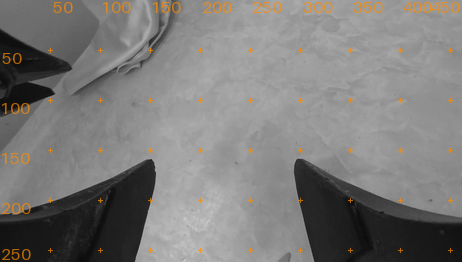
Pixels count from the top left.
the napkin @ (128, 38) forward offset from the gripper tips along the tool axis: 322 mm.
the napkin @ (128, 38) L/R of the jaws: Left.
